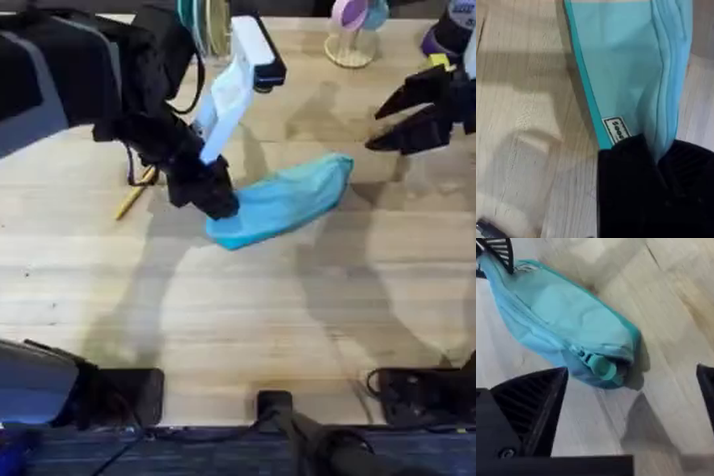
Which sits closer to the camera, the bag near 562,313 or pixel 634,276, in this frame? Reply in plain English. Between the bag near 562,313 and pixel 634,276, the one closer to the camera is the bag near 562,313.
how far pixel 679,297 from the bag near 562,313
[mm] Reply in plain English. Pixel 679,297 and the bag near 562,313 are 125mm apart.
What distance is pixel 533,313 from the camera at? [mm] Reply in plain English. Looking through the camera, pixel 533,313 is about 287mm away.
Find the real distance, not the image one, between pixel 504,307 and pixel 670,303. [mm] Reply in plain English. Pixel 670,303 lies at a distance from pixel 504,307 of about 171mm.
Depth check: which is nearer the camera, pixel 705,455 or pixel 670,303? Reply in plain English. For pixel 705,455 versus pixel 670,303, closer to the camera is pixel 705,455.
